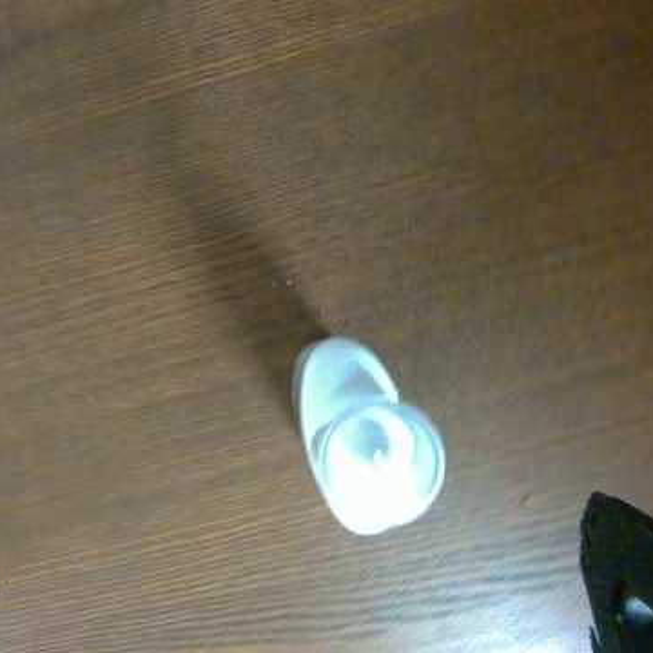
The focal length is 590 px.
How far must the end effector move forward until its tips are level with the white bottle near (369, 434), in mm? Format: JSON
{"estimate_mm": 66}
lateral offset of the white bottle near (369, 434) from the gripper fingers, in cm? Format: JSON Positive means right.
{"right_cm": 3.2}
